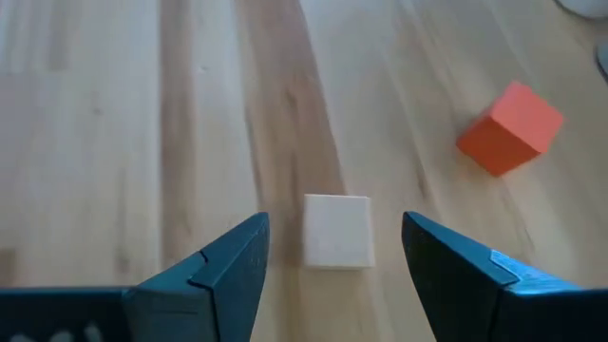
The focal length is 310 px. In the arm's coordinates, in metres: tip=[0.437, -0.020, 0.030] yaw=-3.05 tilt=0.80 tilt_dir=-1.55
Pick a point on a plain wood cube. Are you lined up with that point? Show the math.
Plain wood cube: pixel (336, 229)
Going straight down, the gripper lands at: (330, 239)
Offset right in the image ≈ 0.002 m
Offset up in the image ≈ 0.005 m
Image right, in the arm's axes = (cos(yaw), sin(yaw)) = (cos(-3.05), sin(-3.05)) = (-0.996, -0.091)
Image up, in the arm's axes = (-sin(yaw), cos(yaw)) = (0.091, -0.996)
Move = offset right · image right + offset up · image up = 0.002 · (-0.996, -0.091) + 0.005 · (0.091, -0.996) = (-0.002, -0.005) m
New position = tip + move = (0.437, -0.020) + (-0.002, -0.005) = (0.435, -0.025) m
Distance to move = √((-0.002)² + (-0.005)²) = 0.005 m
Lined up (within 0.02 m)? 0.005 < 0.02, so yes
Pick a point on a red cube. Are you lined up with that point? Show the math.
Red cube: pixel (510, 127)
Going straight down, the gripper lands at: (330, 239)
Offset right in the image ≈ 0.083 m
Offset up in the image ≈ 0.051 m
Image right, in the arm's axes = (cos(yaw), sin(yaw)) = (cos(-3.05), sin(-3.05)) = (-0.996, -0.091)
Image up, in the arm's axes = (-sin(yaw), cos(yaw)) = (0.091, -0.996)
Move = offset right · image right + offset up · image up = 0.083 · (-0.996, -0.091) + 0.051 · (0.091, -0.996) = (-0.078, -0.058) m
New position = tip + move = (0.437, -0.020) + (-0.078, -0.058) = (0.359, -0.078) m
Distance to move = √((-0.078)² + (-0.058)²) = 0.097 m
Lined up (within 0.02 m)? 0.097 ≥ 0.02, so no
